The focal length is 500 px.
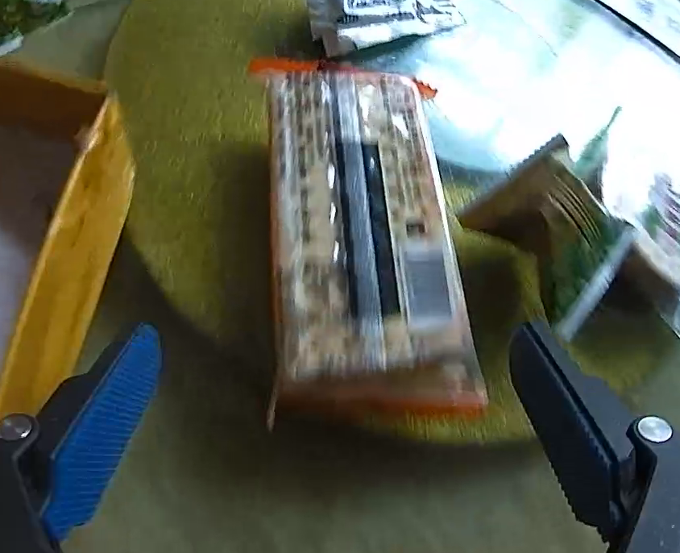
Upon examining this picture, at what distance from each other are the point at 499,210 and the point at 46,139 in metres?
0.157

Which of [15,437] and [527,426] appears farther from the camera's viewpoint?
[527,426]

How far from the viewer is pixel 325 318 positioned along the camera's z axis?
13.3cm

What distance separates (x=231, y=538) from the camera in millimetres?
152

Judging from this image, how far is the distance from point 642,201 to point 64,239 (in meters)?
0.200

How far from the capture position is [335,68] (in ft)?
0.628

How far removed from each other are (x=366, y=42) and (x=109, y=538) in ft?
0.706

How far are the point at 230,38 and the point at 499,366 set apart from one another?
0.568 feet

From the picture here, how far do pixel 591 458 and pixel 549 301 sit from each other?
0.267 ft

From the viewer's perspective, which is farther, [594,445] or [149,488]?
[149,488]

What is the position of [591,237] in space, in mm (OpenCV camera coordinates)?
(82, -10, 147)

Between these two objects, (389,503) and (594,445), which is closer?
(594,445)

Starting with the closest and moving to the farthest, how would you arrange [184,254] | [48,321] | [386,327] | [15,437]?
1. [15,437]
2. [48,321]
3. [386,327]
4. [184,254]

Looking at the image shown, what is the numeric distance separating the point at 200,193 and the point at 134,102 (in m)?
0.051

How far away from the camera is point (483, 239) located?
7.19 inches

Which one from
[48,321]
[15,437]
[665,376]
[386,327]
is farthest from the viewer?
[665,376]

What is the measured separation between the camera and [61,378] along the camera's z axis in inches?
4.64

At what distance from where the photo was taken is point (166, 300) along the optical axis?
174 mm

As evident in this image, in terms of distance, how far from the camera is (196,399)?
0.166 m

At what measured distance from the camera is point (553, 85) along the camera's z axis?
0.217 metres

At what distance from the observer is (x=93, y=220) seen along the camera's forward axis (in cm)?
12.3

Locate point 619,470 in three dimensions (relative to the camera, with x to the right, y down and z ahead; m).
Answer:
(0.045, 0.034, 0.068)

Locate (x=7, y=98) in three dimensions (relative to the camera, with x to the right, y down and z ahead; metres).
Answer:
(-0.109, -0.053, 0.128)
